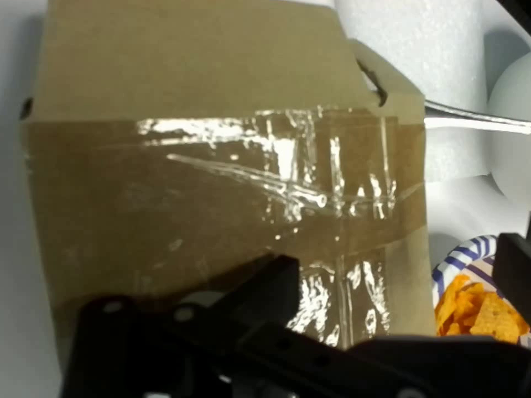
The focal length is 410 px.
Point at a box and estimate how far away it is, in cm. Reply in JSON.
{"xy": [199, 182], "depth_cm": 11.7}
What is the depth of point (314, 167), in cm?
13.5
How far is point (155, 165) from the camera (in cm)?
10.9
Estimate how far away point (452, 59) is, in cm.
24.0
